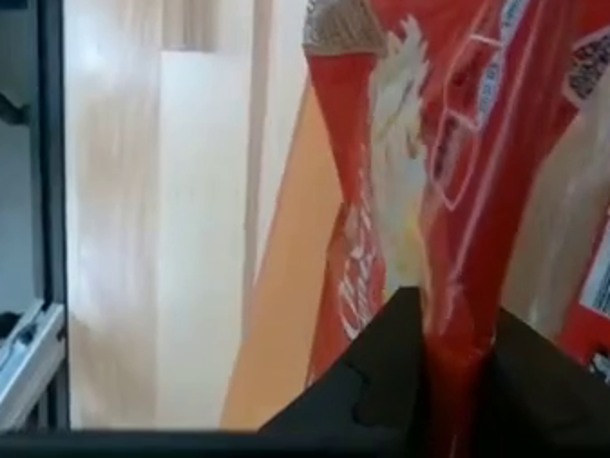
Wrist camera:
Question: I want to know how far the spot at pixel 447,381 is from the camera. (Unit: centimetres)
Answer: Somewhere near 8 centimetres.

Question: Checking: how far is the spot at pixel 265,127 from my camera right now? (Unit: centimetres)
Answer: Roughly 22 centimetres.

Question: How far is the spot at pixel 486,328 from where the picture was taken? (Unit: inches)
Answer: Close to 3 inches.

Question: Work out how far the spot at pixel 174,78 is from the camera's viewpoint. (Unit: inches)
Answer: It's about 9 inches away.

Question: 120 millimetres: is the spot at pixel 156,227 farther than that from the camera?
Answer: yes

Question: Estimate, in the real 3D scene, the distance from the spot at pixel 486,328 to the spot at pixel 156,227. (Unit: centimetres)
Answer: About 20 centimetres, straight-line.

